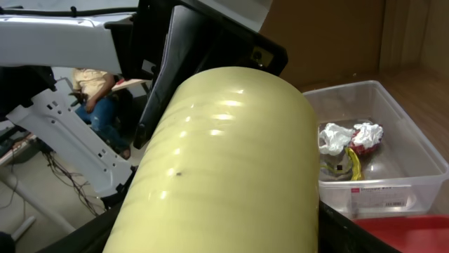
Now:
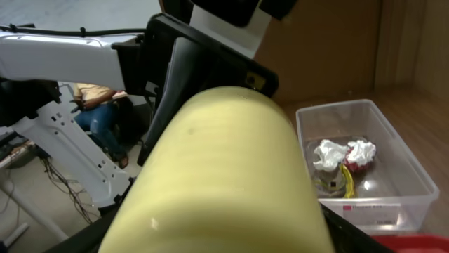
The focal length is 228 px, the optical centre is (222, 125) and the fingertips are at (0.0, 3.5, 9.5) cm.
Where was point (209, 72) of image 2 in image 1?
[210, 45]
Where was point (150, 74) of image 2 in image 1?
[146, 52]
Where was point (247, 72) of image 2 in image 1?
[253, 46]
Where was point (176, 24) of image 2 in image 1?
out of view
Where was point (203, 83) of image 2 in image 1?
[204, 57]
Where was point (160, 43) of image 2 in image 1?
[156, 14]
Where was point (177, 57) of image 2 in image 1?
[176, 26]
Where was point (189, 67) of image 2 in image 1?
[189, 38]
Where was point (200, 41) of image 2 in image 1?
[201, 9]
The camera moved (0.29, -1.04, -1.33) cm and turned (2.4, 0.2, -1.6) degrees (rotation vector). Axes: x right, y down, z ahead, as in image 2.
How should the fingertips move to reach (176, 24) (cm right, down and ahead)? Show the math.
Match in image 1: out of view, so can't triangulate
Estimated depth: about 15.0 cm
Right of the camera = (x - centre x) * depth / focal length = (176 - 222) * 15.0 / 228 = -3.0 cm
Down from the camera = (y - centre y) * depth / focal length = (24 - 125) * 15.0 / 228 = -6.6 cm
From the fingertips = (right, down, depth) - fingertips = (-3.0, -6.6, 15.0) - (0.0, 3.5, 9.5) = (-3.0, -10.1, 5.5) cm
Between the fingers? no
